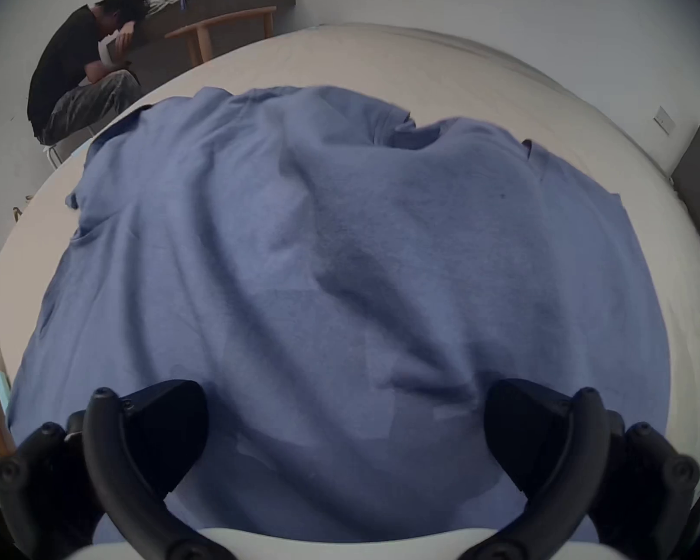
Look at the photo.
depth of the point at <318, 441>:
4 inches
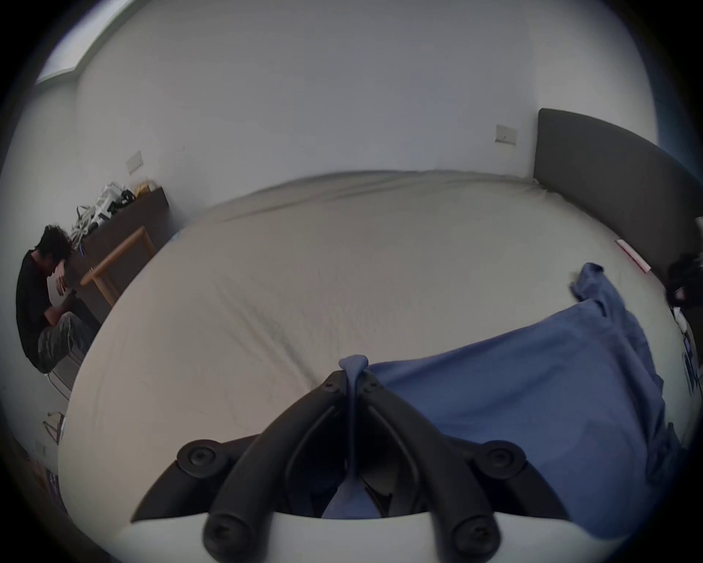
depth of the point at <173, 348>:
10 inches
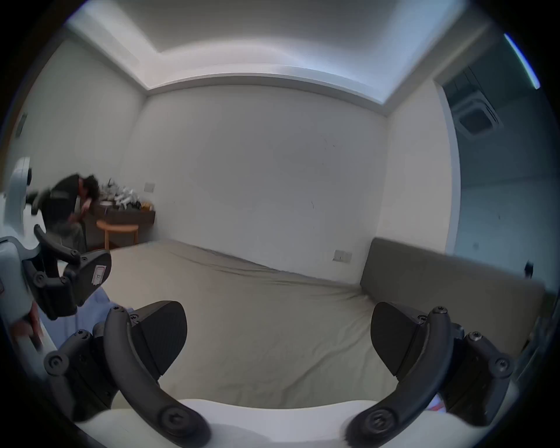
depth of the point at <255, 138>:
57 inches
